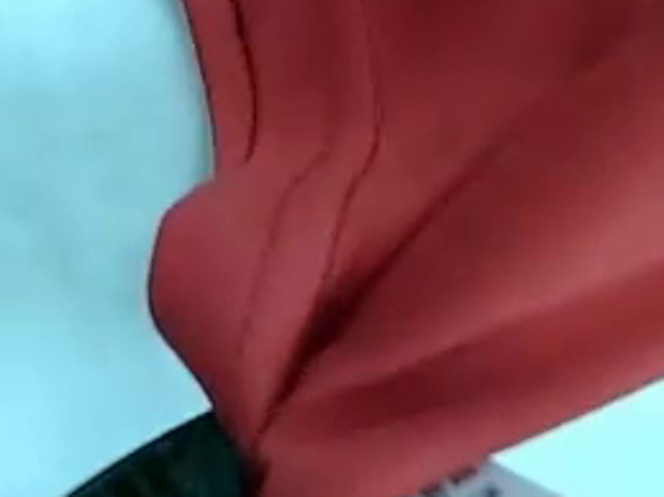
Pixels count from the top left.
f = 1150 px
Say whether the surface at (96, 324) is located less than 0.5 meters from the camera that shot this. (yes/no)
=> yes
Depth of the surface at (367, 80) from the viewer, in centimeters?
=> Roughly 15.7 centimeters from the viewpoint.
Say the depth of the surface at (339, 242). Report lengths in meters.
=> The camera is 0.146 meters from the surface at (339, 242).
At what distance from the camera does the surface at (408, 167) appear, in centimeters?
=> Somewhere near 15.4 centimeters.
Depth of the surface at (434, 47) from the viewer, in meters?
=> About 0.156 meters from the camera.
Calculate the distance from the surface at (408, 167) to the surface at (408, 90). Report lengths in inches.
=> About 0.4 inches apart.
